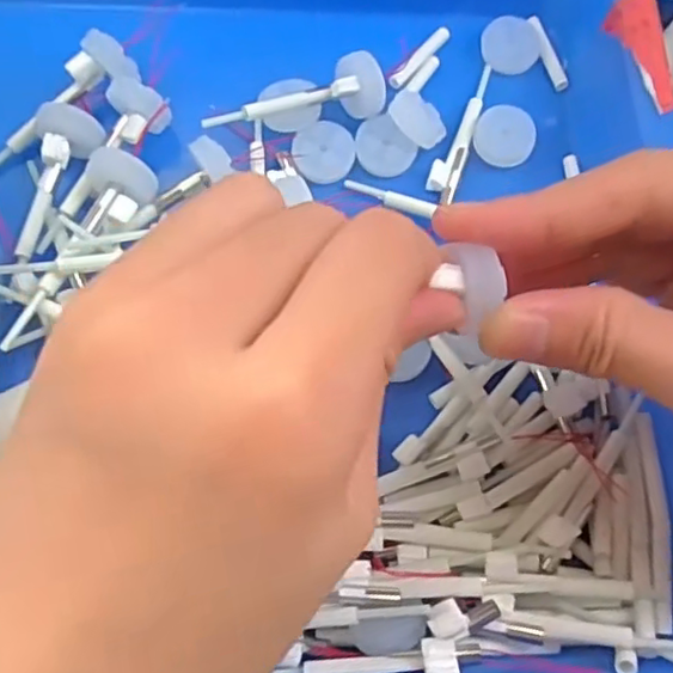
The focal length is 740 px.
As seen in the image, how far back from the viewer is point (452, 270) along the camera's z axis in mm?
156

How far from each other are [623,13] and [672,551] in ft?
0.56

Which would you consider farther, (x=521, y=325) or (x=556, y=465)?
(x=556, y=465)

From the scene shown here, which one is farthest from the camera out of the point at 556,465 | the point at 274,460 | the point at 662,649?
the point at 556,465

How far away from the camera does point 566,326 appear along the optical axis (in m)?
0.15

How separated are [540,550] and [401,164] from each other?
0.13 metres

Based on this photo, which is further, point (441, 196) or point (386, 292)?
point (441, 196)

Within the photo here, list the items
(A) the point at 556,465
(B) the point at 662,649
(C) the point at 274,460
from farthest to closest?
(A) the point at 556,465, (B) the point at 662,649, (C) the point at 274,460

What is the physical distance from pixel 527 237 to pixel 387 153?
0.361 ft

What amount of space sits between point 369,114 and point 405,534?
0.14 meters

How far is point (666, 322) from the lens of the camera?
0.494 feet

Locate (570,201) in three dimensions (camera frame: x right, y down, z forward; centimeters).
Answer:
(4.8, -2.7, 14.9)

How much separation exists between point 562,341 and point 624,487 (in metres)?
0.07

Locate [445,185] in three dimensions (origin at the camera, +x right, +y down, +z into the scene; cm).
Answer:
(3.7, -5.1, 24.9)

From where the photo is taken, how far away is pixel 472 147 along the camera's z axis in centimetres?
25.7

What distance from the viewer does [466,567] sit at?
202 millimetres

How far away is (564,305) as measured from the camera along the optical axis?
0.506ft

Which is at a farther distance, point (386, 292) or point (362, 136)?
point (362, 136)

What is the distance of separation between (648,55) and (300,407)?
202 millimetres

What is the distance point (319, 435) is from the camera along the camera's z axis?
105mm

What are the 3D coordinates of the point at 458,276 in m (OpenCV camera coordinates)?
(0.026, -0.013, 0.156)

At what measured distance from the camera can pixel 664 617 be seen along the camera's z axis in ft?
0.62

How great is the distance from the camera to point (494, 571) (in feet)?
0.64
